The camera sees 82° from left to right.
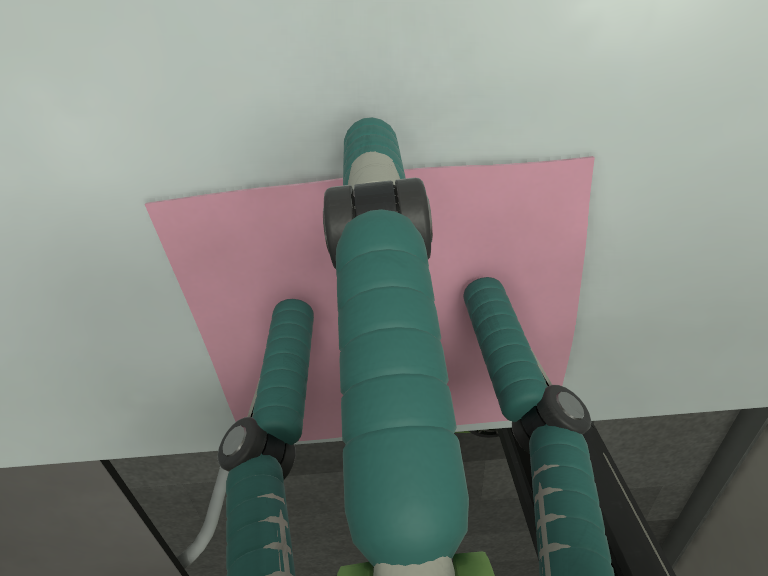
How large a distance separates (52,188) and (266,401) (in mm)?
88

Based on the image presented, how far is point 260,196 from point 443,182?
5.4cm

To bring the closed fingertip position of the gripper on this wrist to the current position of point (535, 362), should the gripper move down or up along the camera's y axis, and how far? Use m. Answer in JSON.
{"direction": "down", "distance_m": 0.024}

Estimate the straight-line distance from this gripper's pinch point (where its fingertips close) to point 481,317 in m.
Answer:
0.032

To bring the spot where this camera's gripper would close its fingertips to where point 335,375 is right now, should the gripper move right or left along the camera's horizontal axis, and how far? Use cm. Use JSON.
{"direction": "left", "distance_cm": 2.0}

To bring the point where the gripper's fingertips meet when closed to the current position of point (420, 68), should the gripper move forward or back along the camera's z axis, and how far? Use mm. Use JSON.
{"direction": "back", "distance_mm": 18}

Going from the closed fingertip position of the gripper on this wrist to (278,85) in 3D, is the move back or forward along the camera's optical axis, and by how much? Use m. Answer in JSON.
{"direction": "back", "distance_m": 0.017}

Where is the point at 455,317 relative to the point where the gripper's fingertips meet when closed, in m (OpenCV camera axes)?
(0.025, 0.014, 0.028)

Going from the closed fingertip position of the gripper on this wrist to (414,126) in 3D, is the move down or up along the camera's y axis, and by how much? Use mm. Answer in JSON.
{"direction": "up", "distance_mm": 42}

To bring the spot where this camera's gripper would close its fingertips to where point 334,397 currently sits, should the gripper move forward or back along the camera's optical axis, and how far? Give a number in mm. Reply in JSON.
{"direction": "forward", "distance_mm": 47}

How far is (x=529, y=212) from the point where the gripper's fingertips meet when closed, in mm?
49

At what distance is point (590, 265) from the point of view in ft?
0.497

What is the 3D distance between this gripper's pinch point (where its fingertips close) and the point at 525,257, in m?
0.049

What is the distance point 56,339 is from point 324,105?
0.128 metres

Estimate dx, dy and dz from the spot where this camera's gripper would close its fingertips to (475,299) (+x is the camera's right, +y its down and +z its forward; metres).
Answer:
(0.029, 0.007, 0.009)

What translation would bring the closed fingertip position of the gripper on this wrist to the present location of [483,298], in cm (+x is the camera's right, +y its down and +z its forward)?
(3.1, 0.6, 0.7)

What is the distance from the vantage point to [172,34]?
0.354ft

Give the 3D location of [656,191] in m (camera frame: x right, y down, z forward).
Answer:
(0.085, -0.030, 0.137)

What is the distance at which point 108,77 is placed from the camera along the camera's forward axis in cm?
11.2

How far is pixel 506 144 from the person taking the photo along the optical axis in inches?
5.00
